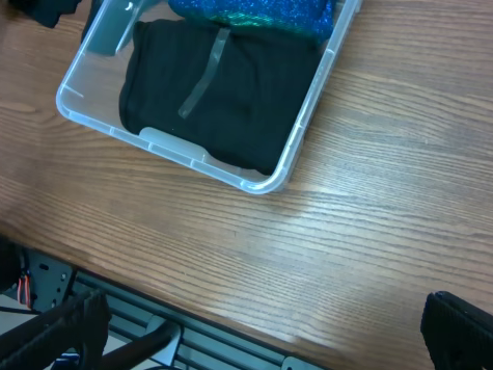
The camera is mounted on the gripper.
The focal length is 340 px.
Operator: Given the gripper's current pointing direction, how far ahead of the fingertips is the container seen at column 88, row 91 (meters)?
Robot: Around 0.336 m to go.
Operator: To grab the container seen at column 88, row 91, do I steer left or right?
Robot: The container seen at column 88, row 91? left.
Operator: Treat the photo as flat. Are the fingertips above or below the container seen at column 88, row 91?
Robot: The fingertips appear below the container seen at column 88, row 91 in the photo.
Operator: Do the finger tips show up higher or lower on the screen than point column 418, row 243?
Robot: The finger tips are lower in the 2D image.
